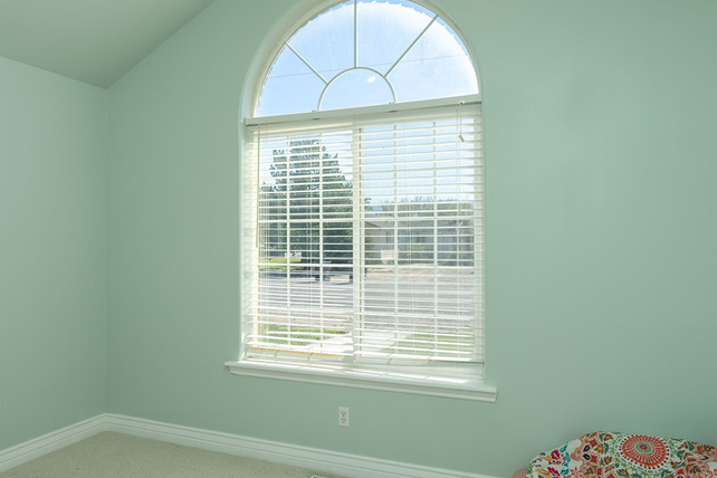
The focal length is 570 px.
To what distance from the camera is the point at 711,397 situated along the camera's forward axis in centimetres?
248

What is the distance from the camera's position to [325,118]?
3.14 meters

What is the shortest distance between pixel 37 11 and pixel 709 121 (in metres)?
3.14

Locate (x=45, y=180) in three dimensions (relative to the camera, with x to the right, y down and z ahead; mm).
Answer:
(-1810, -341, 3201)

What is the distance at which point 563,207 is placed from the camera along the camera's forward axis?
8.67 feet

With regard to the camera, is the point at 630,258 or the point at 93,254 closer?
the point at 630,258

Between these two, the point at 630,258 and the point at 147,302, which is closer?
the point at 630,258

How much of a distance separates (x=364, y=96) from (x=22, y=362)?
2386 millimetres

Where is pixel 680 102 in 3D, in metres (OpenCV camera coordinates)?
(1.37, -0.59, 2.47)

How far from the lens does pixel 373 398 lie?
2.99m

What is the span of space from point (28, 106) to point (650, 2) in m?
3.20

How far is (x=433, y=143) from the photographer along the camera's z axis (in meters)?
2.93

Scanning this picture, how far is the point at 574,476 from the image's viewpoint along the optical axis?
2.45 metres

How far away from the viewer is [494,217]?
108 inches

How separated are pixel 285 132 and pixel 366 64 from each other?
609 millimetres

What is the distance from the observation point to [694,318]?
8.17 feet

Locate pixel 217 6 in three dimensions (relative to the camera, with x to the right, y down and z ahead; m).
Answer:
(-0.85, -1.39, 3.30)

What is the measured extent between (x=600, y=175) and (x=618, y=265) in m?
0.40

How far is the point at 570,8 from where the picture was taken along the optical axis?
261 centimetres

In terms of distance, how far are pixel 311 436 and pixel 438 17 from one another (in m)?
2.32

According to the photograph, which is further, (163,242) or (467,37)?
(163,242)
